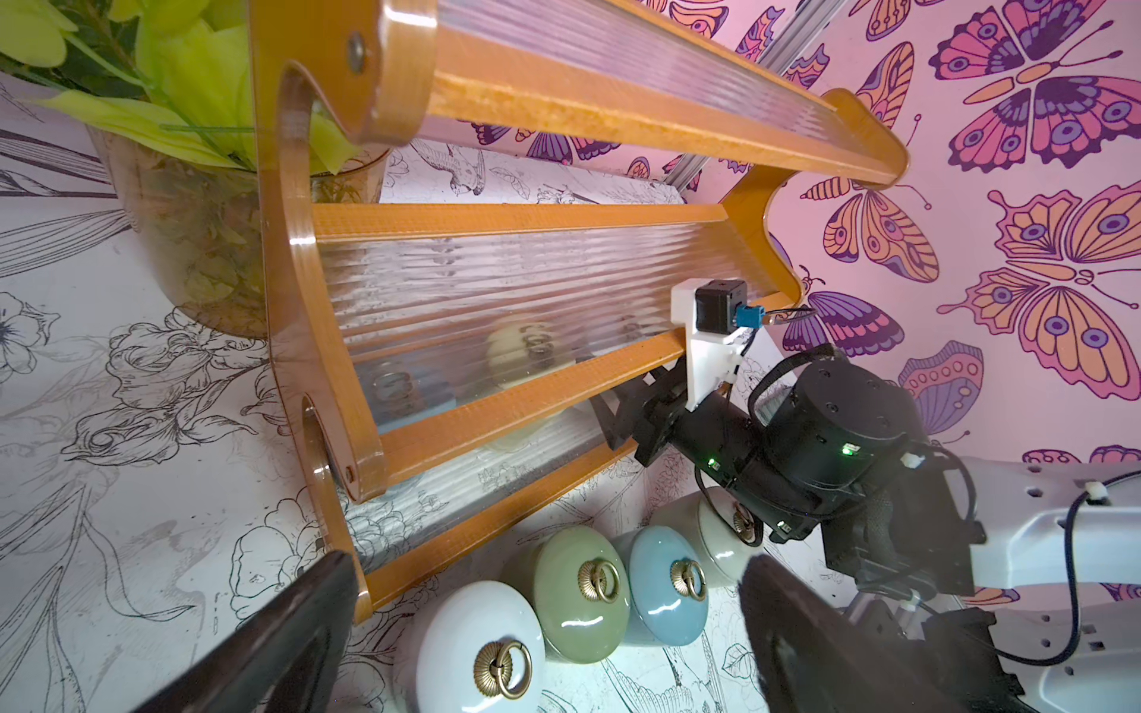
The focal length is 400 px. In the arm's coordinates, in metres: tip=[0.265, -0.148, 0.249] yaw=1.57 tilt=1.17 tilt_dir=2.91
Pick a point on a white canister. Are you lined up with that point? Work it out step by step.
White canister: pixel (469, 649)
Where the gripper would land if it went straight down: (383, 638)
Gap right in the picture ≈ 0.033 m
Gap up in the picture ≈ -0.008 m
Picture right, in the arm's axes = (cos(yaw), sin(yaw)) = (cos(1.57), sin(1.57)) = (0.001, 1.000)
Picture up, in the arm's axes = (-sin(yaw), cos(yaw)) = (-1.000, 0.001)
Move = gap right · picture right + gap up · picture up = 0.033 · (0.001, 1.000) + (-0.008) · (-1.000, 0.001) = (0.008, 0.033) m
Goal = tip + move = (0.265, -0.148) + (0.008, 0.033) = (0.273, -0.115) m
Length of the move = √(0.008² + 0.033²) = 0.034 m
Lined up (within 0.02 m)? 0.034 ≥ 0.02, so no
